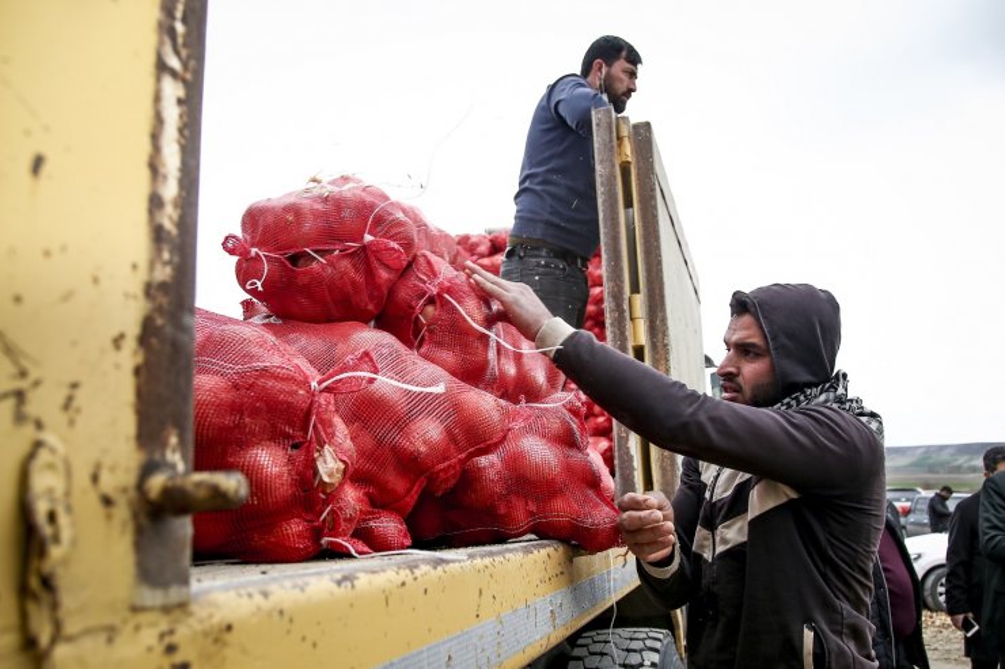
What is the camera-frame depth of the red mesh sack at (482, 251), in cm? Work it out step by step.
Opposite edges: (456, 243), (507, 243)
Physical size across the view ≈ 25.3 cm
Size in the image = 507 − 456 = 51 px
Focal length ≈ 840 px
Distance from the camera = focal length × physical size ÷ size in the image = 840 × 25.3 ÷ 51 = 416.7 cm
